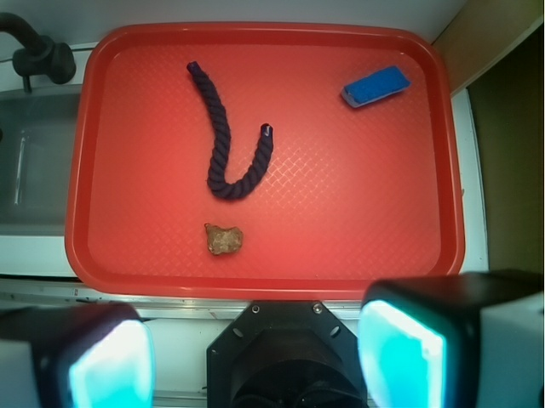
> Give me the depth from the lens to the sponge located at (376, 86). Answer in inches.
around 11.8 inches
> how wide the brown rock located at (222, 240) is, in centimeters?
around 3.4 centimeters
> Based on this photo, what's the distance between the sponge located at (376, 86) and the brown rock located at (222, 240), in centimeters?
around 23.4 centimeters
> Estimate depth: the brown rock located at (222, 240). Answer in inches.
around 10.8 inches
